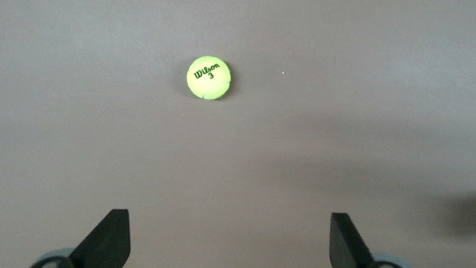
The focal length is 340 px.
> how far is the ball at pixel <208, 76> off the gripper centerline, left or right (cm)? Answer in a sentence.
Measured sideways from the fingers, the position of the ball at pixel <208, 76> is 5.5 centimetres to the left.
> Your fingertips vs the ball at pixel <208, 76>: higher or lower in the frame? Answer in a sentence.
The fingertips are lower in the frame.
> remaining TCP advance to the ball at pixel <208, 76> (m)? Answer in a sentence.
The axial distance from the jaws to the ball at pixel <208, 76> is 0.363 metres.
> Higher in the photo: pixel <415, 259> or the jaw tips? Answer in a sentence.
In the photo, the jaw tips appear higher than pixel <415, 259>.
